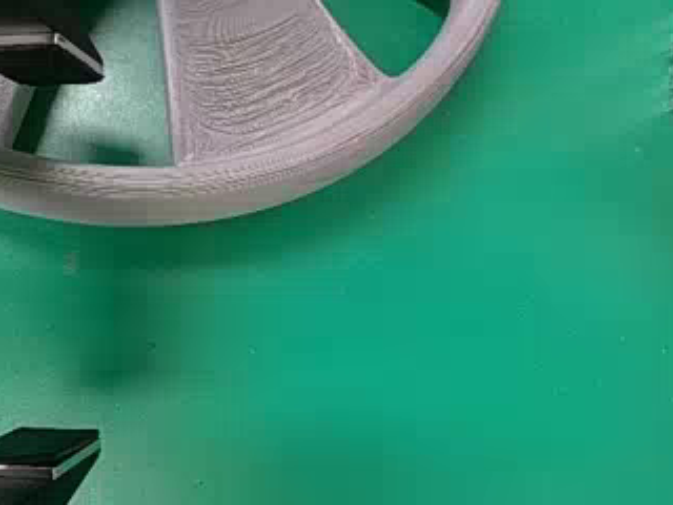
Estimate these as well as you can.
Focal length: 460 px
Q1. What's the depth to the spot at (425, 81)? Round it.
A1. 16 centimeters.

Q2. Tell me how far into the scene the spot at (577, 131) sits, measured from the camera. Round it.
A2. 23 centimeters.

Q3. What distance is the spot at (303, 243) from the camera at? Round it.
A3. 19 centimeters.

